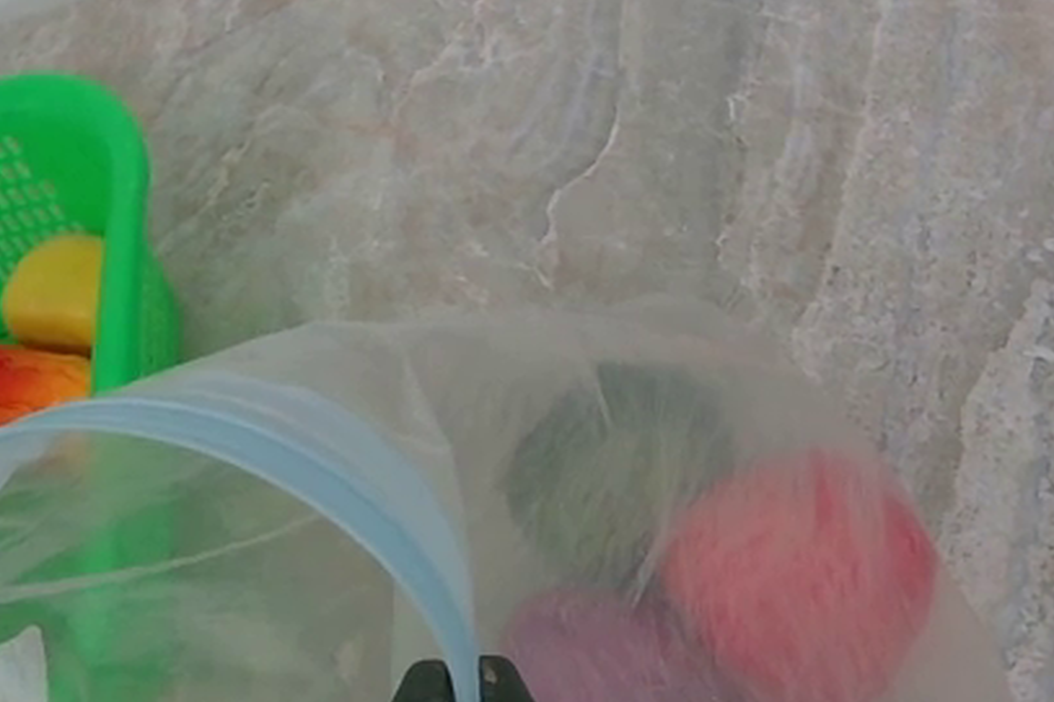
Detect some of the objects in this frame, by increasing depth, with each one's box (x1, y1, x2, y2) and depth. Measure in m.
dark green object: [505, 363, 738, 588]; 0.338 m
yellow toy fruit: [0, 233, 104, 355]; 0.398 m

